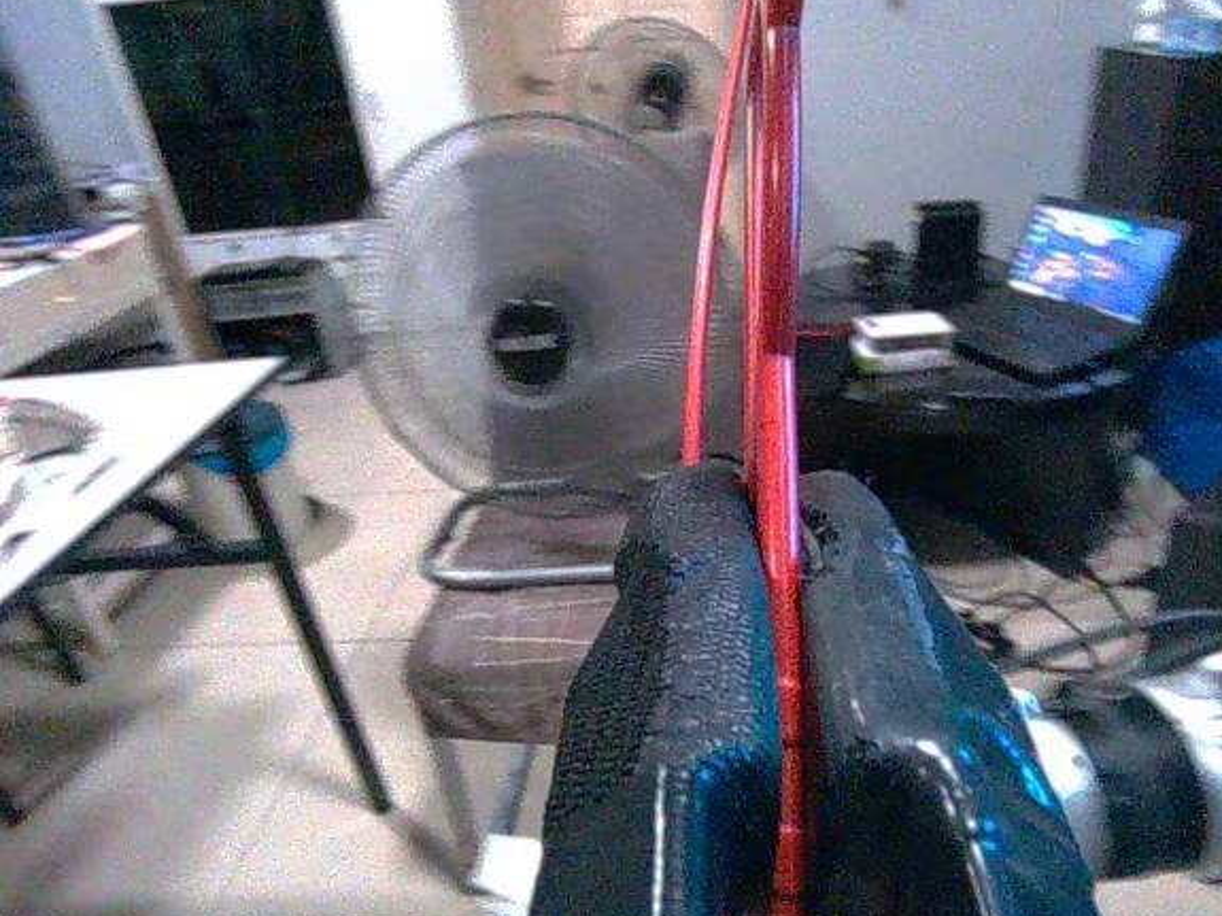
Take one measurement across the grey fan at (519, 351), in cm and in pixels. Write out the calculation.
Real size ≈ 43.3 cm
Edges: (507, 492), (540, 115)
Size in the image = √((540 - 507)² + (492 - 115)²) = 378 px
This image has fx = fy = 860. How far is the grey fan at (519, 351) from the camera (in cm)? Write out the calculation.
Depth = focal length × real size / size in the image = 860 × 43.3 / 378 = 98.5 cm
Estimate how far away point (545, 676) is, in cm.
99.8
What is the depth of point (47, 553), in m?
0.69
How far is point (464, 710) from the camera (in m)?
1.01
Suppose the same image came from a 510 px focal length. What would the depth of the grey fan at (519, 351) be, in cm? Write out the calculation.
Depth = focal length × real size / size in the image = 510 × 43.3 / 378 = 58.4 cm
